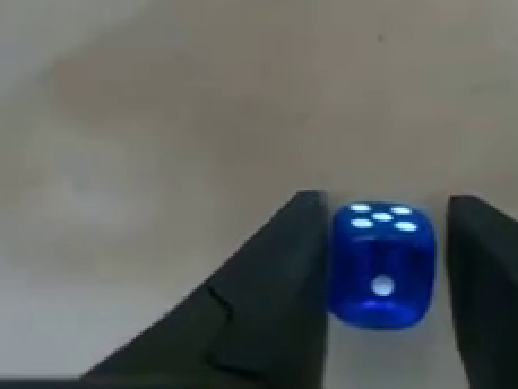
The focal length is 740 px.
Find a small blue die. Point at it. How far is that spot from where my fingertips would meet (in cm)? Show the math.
Where the fingertips would meet: pixel (385, 241), depth: about 11.0 cm
Small blue die: pixel (378, 263), depth: about 9.6 cm
Forward = object depth - fingertip depth = 9.6 - 11.0 = -1.4 cm
Right of the fingertips: about -0.2 cm
Down from the fingertips: about 0.1 cm
Straight-line distance = sqrt(forward^2 + right^2 + down^2) = sqrt((-1.4)^2 + (-0.2)^2 + 0.1^2) = 1.4 cm
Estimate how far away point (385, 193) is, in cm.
9.9
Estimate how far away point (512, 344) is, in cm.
7.8
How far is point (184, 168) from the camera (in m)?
0.098
